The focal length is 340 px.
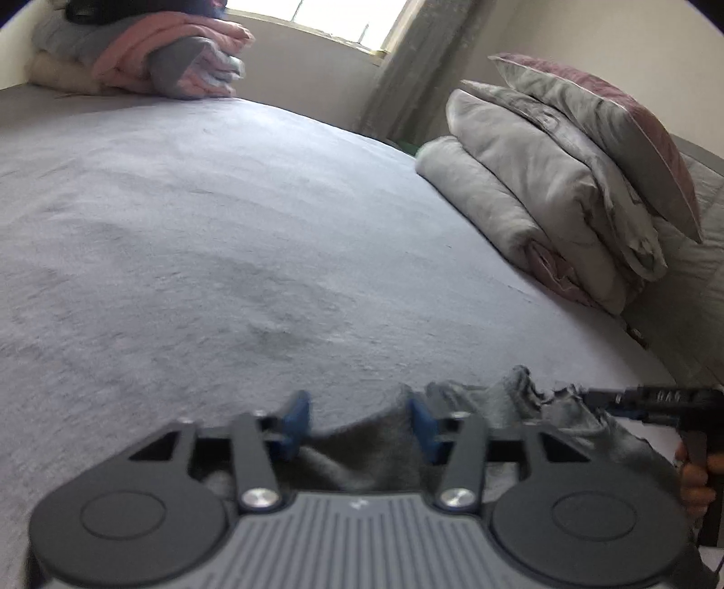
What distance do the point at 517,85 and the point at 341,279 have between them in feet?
2.819

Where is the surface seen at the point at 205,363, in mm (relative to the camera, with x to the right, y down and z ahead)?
(-77, 22, 156)

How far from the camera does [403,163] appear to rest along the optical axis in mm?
964

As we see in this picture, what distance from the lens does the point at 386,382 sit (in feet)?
0.667

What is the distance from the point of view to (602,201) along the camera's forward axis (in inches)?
17.72

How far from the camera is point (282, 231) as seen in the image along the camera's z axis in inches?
11.68

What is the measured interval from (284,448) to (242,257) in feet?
0.584

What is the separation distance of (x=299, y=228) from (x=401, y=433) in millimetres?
230

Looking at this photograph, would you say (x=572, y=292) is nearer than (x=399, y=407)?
No

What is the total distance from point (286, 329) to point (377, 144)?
113.3 cm

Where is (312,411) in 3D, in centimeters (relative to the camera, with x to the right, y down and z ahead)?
(-2.3, 4.6, 16.4)

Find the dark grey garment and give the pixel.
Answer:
(498, 408)

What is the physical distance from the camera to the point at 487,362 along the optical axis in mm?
269

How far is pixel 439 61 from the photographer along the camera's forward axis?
1.702 metres

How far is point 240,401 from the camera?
0.150 metres

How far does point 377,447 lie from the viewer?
0.150 m

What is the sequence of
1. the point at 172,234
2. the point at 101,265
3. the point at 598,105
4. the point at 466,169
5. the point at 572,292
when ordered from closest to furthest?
the point at 101,265 < the point at 172,234 < the point at 598,105 < the point at 572,292 < the point at 466,169

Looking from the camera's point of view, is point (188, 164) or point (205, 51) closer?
point (188, 164)
